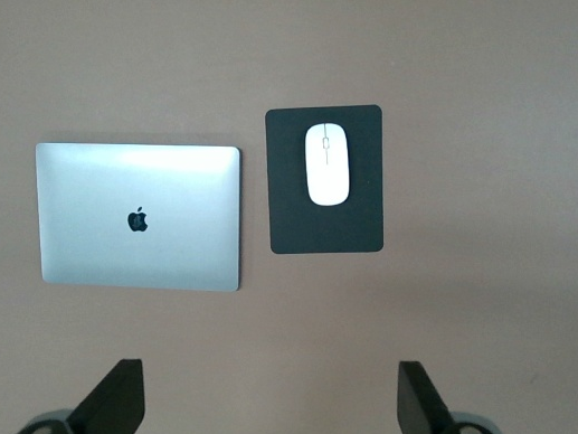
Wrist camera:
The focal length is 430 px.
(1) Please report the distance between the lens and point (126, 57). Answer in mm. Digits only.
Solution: 622
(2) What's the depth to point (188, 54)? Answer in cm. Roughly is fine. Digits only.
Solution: 62
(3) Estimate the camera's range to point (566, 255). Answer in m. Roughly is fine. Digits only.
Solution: 0.61
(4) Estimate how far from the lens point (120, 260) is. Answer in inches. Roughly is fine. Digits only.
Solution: 26
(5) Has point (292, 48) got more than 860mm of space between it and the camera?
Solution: no
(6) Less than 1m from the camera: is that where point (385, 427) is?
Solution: yes
